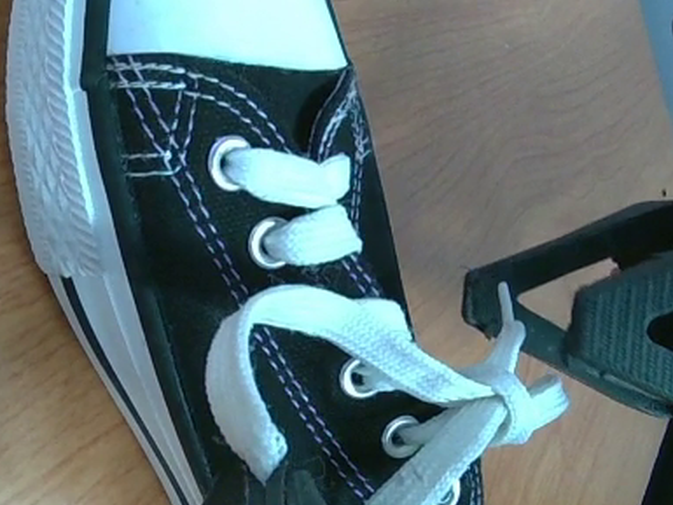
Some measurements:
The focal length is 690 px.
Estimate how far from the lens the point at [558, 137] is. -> approximately 14.3 inches
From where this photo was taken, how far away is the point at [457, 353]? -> approximately 9.9 inches
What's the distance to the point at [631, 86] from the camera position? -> approximately 19.2 inches
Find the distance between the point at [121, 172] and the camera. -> approximately 4.4 inches
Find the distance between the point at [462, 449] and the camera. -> approximately 5.3 inches
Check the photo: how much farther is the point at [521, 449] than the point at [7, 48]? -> approximately 6.2 inches
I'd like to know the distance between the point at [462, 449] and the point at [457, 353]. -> approximately 4.7 inches
